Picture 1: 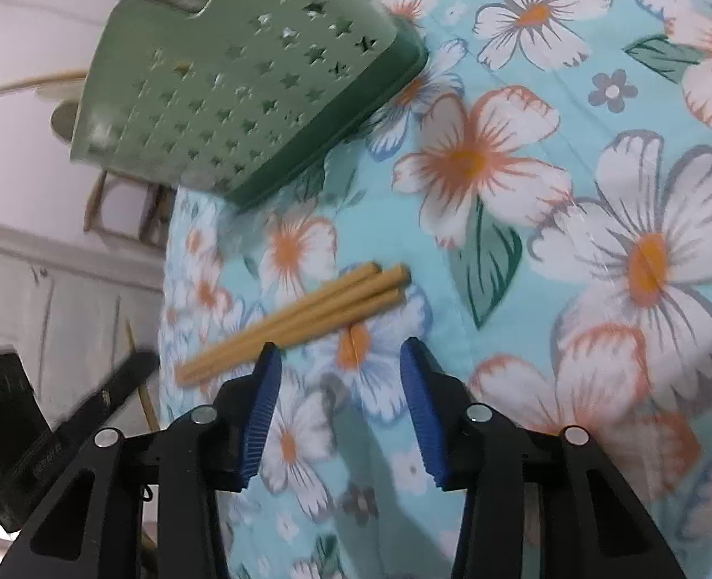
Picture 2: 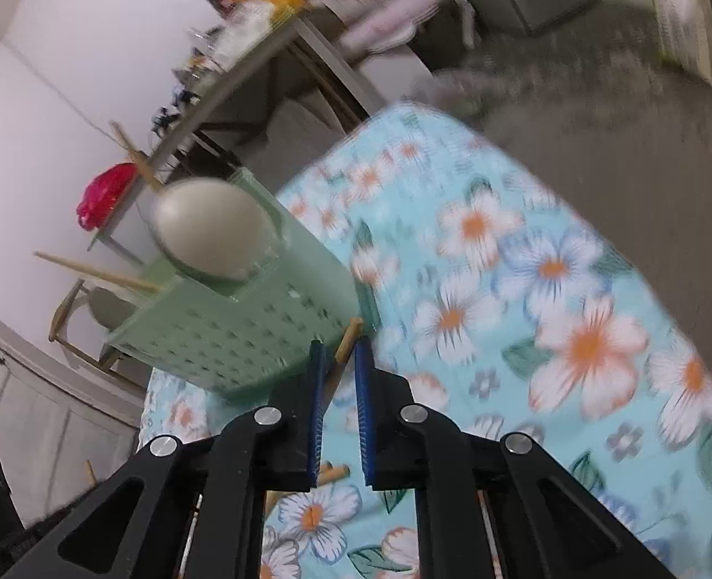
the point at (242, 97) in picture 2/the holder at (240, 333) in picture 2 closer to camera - The holder at (240, 333) in picture 2
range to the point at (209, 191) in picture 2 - 14.1 centimeters
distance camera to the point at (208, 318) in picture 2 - 20.3 centimeters
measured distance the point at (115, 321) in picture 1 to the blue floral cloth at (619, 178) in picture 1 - 194.3 centimeters
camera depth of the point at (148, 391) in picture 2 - 45.1 centimeters
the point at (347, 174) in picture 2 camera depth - 36.9 centimeters
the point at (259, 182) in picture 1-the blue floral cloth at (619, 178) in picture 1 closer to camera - The blue floral cloth at (619, 178) in picture 1
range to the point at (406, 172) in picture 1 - 13.2 centimeters
